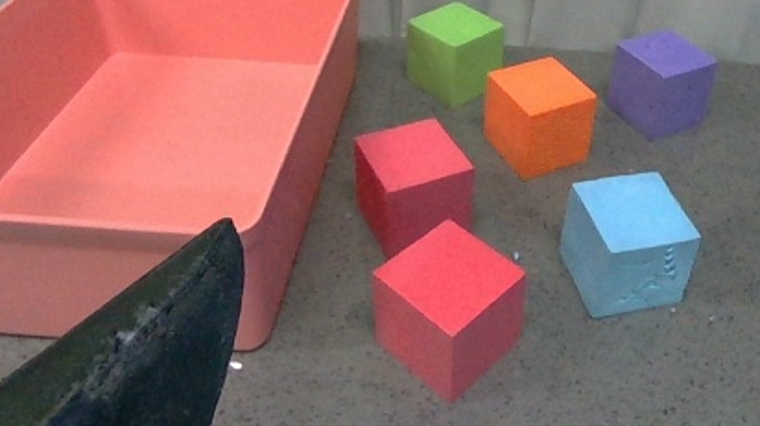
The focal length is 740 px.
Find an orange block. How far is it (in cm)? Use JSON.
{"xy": [541, 111], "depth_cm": 52.6}
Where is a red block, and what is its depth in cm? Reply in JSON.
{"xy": [451, 295], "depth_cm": 38.0}
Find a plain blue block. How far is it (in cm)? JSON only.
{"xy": [628, 240], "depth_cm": 42.0}
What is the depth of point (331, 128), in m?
0.55
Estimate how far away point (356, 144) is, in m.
0.48
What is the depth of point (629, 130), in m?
0.62
